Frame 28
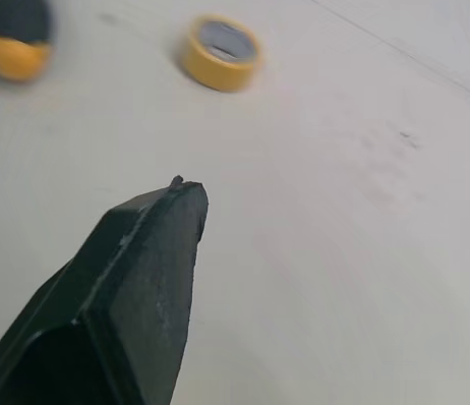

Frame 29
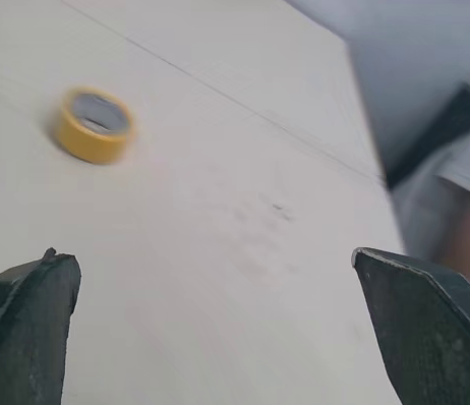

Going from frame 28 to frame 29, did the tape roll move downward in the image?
yes
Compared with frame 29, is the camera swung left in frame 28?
yes
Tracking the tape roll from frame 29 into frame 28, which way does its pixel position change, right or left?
right
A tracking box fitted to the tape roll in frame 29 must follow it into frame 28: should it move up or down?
up
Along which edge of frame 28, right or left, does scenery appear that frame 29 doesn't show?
left
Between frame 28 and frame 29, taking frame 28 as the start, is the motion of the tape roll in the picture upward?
no
